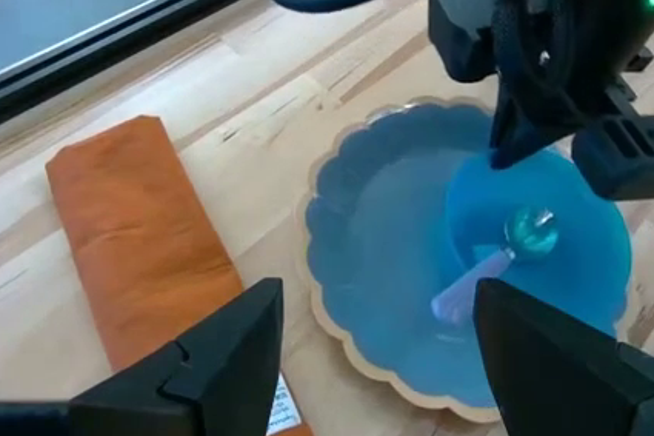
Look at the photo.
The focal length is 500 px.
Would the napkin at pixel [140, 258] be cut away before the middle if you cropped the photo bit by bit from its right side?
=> no
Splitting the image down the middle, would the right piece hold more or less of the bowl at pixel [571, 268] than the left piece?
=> more
